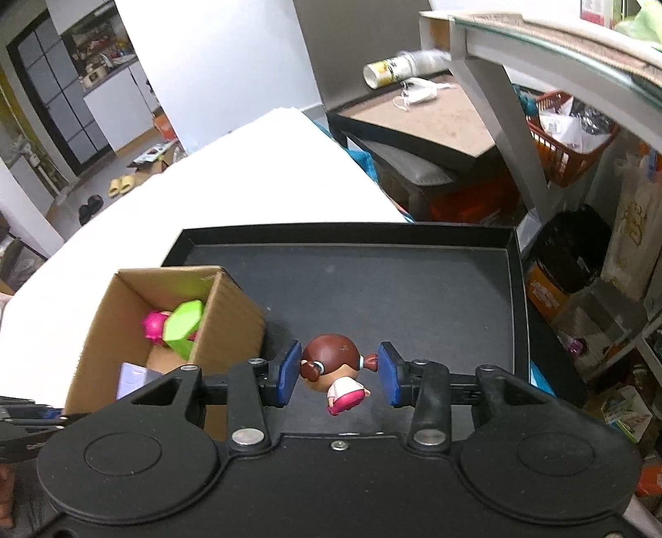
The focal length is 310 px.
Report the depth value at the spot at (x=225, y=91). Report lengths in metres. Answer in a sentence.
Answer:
The spot at (x=225, y=91) appears at a camera distance of 1.324 m.
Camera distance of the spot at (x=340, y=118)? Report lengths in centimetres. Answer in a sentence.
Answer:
In this image, the depth of the spot at (x=340, y=118) is roughly 54.9 cm.
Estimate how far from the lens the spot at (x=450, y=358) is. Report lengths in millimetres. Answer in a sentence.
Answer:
The spot at (x=450, y=358) appears at a camera distance of 246 mm.
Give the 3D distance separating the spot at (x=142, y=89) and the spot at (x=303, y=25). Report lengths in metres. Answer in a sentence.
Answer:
A straight line from the spot at (x=142, y=89) to the spot at (x=303, y=25) would be 2.244 m long.
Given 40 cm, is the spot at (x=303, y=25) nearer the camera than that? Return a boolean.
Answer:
false
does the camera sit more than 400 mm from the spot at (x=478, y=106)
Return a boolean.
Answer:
false
